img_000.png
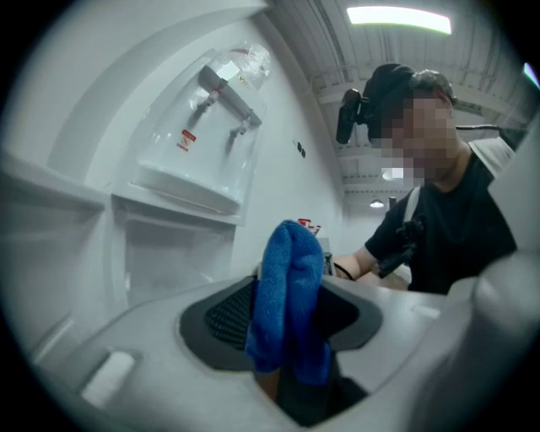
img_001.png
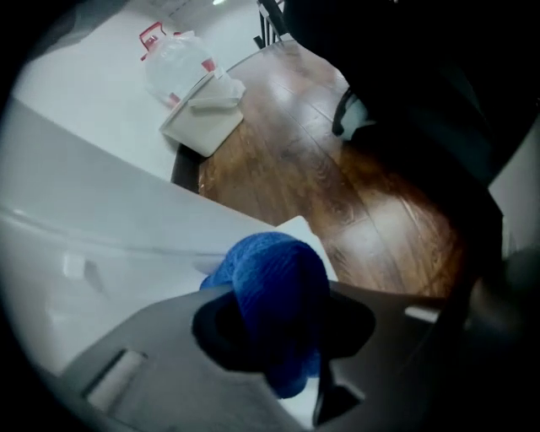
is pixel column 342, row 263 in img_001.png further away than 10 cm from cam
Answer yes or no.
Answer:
yes
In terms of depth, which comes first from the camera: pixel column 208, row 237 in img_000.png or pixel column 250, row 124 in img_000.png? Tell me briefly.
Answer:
I'd say pixel column 208, row 237 in img_000.png.
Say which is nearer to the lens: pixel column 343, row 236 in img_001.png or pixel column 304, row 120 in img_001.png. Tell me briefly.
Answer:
Closer: pixel column 343, row 236 in img_001.png
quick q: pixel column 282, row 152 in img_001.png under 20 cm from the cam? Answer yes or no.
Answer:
no
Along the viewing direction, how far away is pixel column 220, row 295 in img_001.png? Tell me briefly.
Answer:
About 7 cm.
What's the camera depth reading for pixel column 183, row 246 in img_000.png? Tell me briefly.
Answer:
About 25 cm from the camera.
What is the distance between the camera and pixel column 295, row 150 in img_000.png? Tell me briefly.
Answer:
Around 124 cm.
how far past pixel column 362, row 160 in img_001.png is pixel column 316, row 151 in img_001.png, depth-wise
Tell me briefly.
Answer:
Roughly 4 cm farther from the camera.
